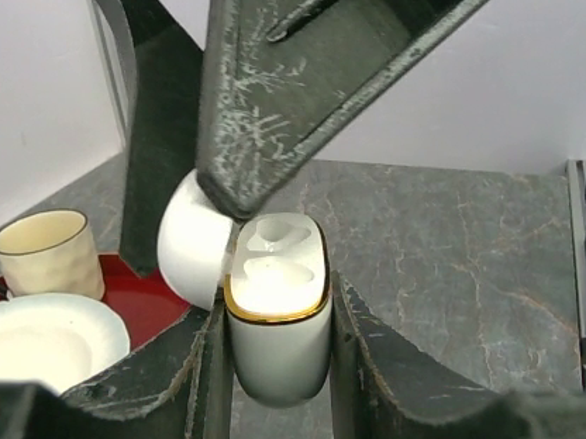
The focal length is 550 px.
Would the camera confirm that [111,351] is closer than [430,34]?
No

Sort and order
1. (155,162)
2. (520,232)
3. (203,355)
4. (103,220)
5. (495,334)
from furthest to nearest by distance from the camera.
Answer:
(103,220)
(520,232)
(495,334)
(155,162)
(203,355)

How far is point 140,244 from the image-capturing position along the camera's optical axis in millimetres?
180

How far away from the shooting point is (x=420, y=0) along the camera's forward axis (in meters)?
0.131

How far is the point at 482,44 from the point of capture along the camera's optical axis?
0.725 m

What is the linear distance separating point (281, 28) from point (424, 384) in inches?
2.91

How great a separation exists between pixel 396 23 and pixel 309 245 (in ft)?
0.180

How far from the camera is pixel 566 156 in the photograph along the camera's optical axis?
0.756m

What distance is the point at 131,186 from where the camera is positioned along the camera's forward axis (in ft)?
0.601

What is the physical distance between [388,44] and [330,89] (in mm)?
20

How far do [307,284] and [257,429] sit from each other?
0.329m

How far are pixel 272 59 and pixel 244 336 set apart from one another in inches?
2.20

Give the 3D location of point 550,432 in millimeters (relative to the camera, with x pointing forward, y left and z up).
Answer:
(33, -15, -13)

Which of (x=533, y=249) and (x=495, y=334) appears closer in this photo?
(x=495, y=334)

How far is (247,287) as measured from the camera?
4.39 inches

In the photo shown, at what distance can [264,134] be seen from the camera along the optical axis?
0.351 feet

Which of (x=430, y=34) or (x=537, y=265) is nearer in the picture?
(x=430, y=34)

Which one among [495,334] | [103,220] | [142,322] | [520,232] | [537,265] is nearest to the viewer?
[495,334]

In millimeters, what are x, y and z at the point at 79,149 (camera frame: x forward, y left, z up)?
(909, 353, 115)

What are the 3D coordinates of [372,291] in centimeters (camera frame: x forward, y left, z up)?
(54.3, -7.8, -7.1)

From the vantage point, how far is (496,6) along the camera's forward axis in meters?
0.700

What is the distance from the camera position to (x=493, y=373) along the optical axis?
0.434 metres

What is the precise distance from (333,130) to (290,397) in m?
0.057
